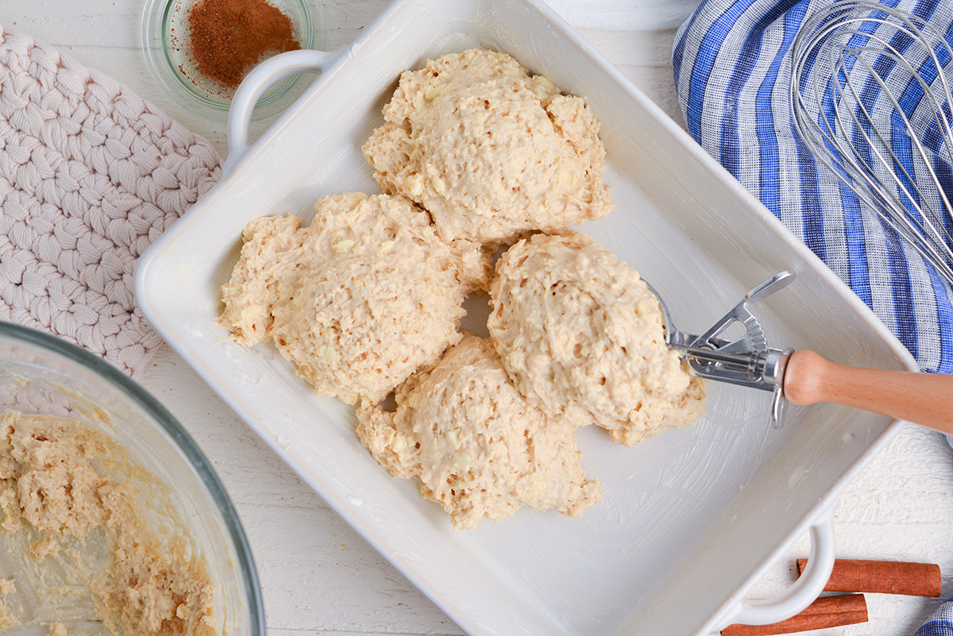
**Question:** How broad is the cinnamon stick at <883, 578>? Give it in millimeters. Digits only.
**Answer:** 15

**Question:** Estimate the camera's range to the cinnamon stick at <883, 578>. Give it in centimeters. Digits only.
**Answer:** 44.9

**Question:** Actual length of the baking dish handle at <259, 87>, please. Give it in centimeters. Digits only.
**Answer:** 6.3

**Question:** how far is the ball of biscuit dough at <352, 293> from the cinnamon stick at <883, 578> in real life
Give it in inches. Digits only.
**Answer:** 11.2

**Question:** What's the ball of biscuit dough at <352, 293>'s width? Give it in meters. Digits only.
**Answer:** 0.091

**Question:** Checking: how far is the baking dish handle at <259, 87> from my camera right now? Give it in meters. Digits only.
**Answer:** 0.394

